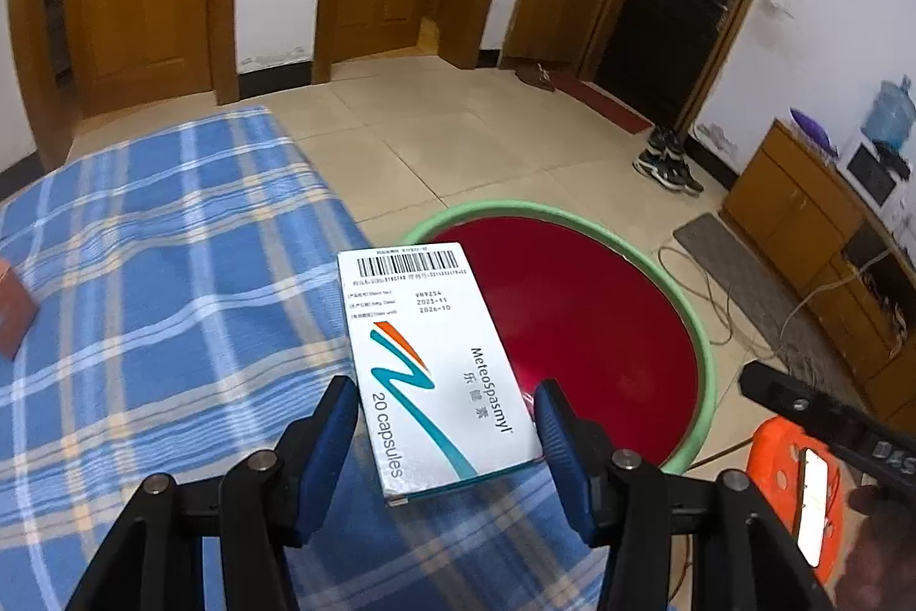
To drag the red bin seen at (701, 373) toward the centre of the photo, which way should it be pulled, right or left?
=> left
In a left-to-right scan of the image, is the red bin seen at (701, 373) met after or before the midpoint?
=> after
